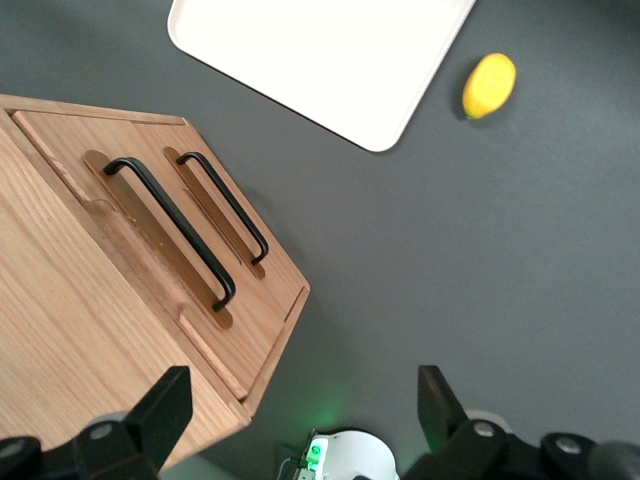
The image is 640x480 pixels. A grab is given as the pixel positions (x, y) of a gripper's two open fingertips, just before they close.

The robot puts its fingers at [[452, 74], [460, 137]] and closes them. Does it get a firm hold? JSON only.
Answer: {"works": false, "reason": "slips"}

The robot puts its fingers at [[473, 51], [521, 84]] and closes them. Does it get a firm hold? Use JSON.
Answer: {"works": true}

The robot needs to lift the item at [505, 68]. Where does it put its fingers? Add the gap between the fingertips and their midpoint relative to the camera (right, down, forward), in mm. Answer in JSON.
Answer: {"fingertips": [[459, 76], [508, 101]], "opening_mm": 75, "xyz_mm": [218, -207, 523]}

